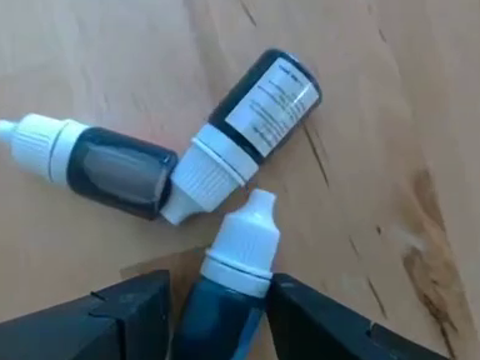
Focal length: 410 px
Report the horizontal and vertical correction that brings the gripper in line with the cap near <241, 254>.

The planar move that aligns the end effector with the cap near <241, 254> is 0.3 cm to the right and 1.3 cm up.

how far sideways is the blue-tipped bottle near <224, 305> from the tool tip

In the left-right direction, the blue-tipped bottle near <224, 305> is displaced from the claw by 0.2 cm to the left.

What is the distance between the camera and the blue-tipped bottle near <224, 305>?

Along the camera's viewing axis, the blue-tipped bottle near <224, 305> is 9.7 cm out.

